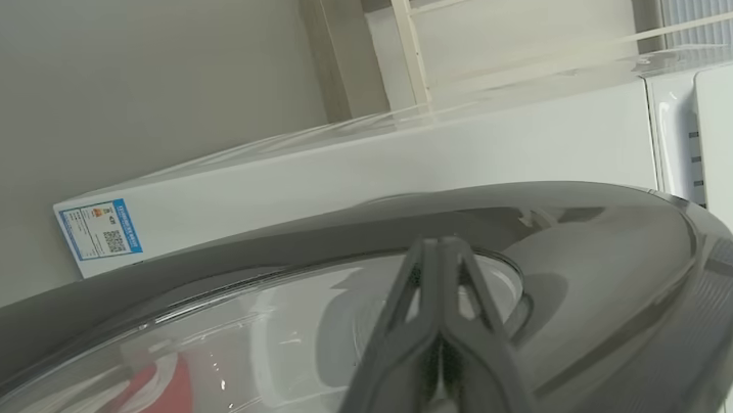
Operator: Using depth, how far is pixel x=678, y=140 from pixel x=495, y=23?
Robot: about 104.2 centimeters
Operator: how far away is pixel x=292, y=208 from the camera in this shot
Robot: about 51.7 centimeters
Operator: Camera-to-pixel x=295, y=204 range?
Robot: about 51.6 centimeters
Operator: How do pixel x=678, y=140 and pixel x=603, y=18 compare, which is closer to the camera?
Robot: pixel x=678, y=140
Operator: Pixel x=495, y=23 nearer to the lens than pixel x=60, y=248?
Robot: nope
